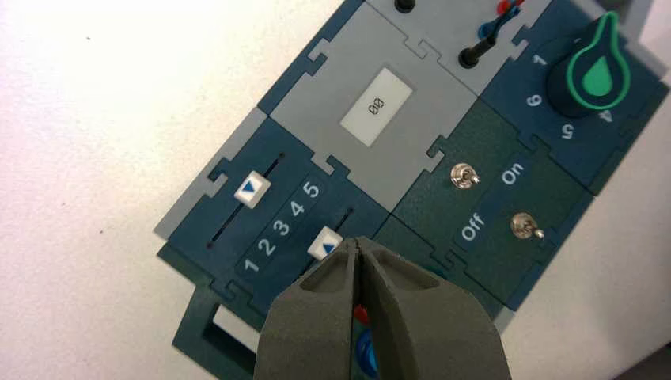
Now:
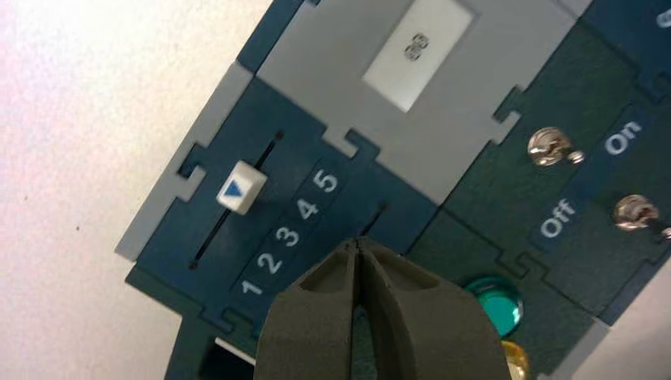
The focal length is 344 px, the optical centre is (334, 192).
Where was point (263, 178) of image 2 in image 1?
[268, 184]
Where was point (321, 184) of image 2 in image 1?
[308, 191]
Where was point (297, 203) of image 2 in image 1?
[290, 203]
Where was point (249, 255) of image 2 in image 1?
[252, 239]
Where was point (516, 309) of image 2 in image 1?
hidden
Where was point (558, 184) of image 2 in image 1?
[471, 202]
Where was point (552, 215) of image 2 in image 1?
[468, 224]
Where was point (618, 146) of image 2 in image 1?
[510, 178]
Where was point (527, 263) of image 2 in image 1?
[452, 258]
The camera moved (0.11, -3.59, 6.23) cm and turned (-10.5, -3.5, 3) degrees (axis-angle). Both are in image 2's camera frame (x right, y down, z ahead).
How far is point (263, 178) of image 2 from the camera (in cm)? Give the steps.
In image 1: (268, 184)
Lens distortion: small
With the camera's turn undone = (268, 184) rotated by (10.5, 3.5, -3) degrees = (286, 123)
Disparity in y = 123 - 178 = -55 px
Pixels from centre = 123 - 192 = -69 px
Depth = (focal length · move down - pixels from centre · move ahead) / disparity = (344 · (-3.59) - (-69) · 6.23) / (-55) = (-1234.96 - (-429.87)) / (-55) = -805.09 / (-55) = 14.6 cm
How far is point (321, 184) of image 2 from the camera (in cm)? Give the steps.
In image 1: (308, 191)
Lens distortion: small
With the camera's turn undone = (308, 191) rotated by (10.5, 3.5, -3) degrees = (327, 128)
Disparity in y = 128 - 184 = -56 px
Pixels from centre = 128 - 192 = -64 px
Depth = (focal length · move down - pixels from centre · move ahead) / disparity = (344 · (-3.59) - (-64) · 6.23) / (-56) = (-1234.96 - (-398.72)) / (-56) = -836.24 / (-56) = 14.9 cm
